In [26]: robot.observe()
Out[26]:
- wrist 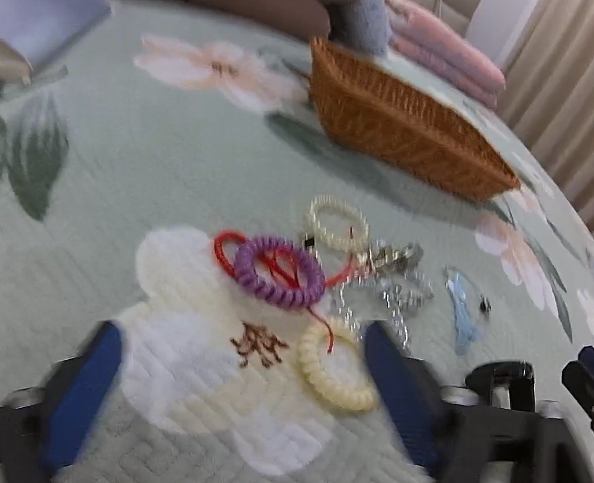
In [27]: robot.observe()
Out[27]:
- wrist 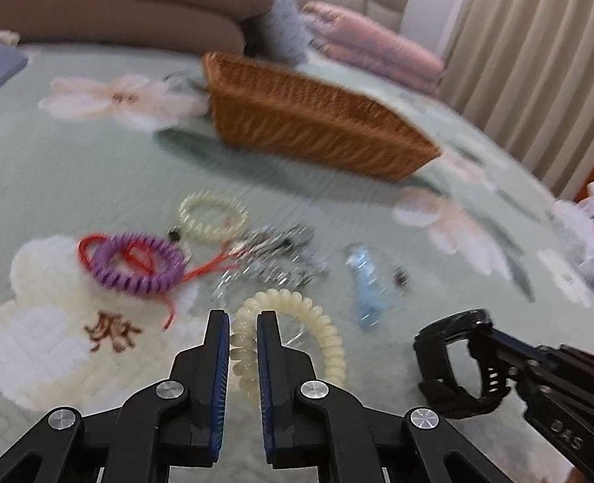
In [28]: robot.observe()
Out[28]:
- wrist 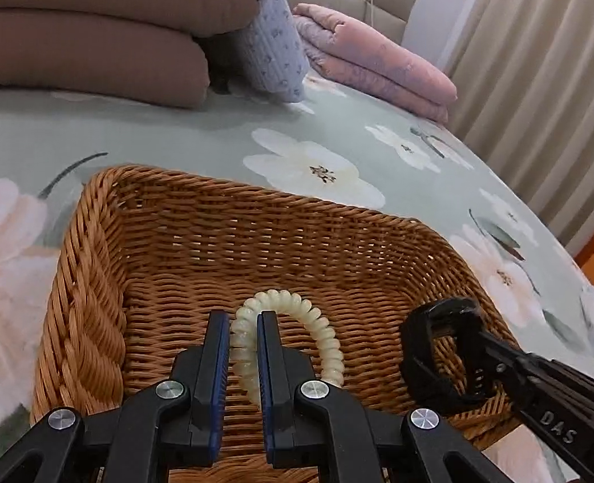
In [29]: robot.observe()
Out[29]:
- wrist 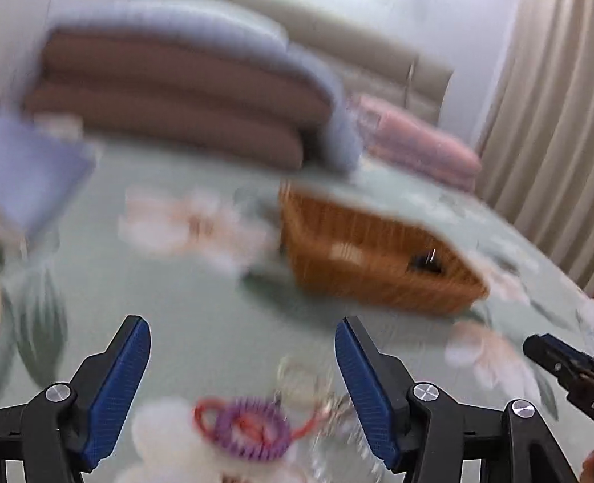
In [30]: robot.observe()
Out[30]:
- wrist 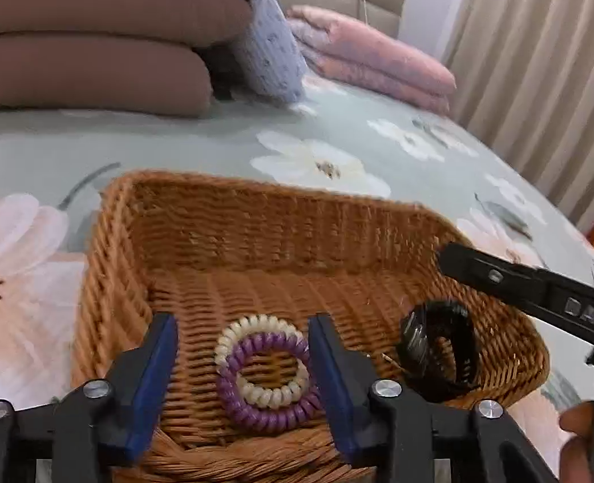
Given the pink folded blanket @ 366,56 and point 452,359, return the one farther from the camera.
the pink folded blanket @ 366,56
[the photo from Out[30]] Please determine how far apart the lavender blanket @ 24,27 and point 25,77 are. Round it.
7 cm
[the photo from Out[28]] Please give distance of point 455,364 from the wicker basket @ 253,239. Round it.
17 cm
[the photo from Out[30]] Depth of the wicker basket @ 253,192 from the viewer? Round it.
24 cm
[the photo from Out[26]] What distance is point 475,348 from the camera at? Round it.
24 cm
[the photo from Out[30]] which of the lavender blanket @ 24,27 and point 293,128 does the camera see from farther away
point 293,128
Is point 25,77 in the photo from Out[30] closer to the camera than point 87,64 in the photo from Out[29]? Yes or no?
yes
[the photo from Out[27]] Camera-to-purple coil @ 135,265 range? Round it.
19 cm
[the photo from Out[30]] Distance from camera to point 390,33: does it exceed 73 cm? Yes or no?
yes
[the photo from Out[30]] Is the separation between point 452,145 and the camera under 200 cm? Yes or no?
yes
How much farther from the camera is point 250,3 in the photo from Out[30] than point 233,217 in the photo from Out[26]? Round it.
21 cm
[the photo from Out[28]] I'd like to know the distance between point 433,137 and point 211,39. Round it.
80 cm
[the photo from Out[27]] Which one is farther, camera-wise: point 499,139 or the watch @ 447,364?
point 499,139
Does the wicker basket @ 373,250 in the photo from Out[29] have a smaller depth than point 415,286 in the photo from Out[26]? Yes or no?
no
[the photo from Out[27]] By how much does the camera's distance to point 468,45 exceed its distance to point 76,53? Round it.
142 cm
